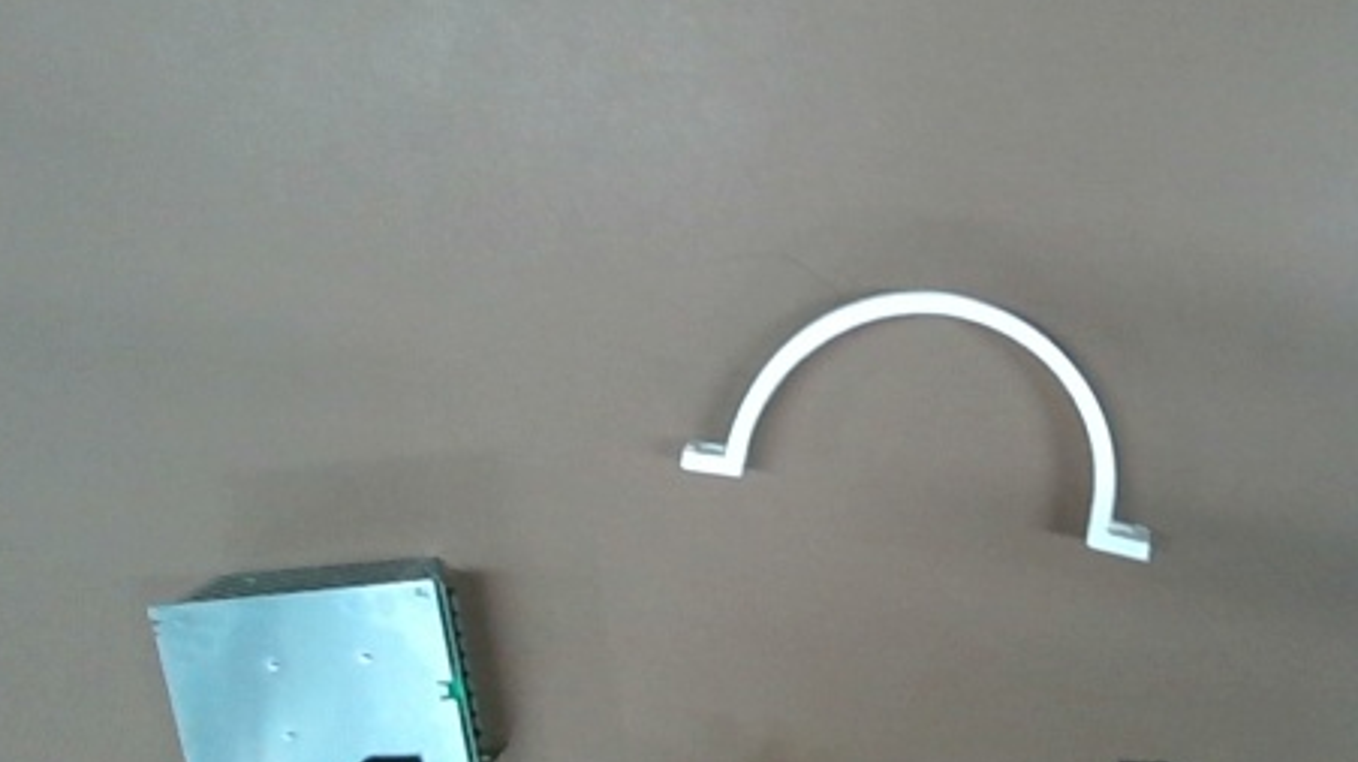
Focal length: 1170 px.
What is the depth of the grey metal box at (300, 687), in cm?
52.5
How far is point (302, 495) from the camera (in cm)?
52.8
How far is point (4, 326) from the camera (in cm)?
52.2
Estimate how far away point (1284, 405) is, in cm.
49.3
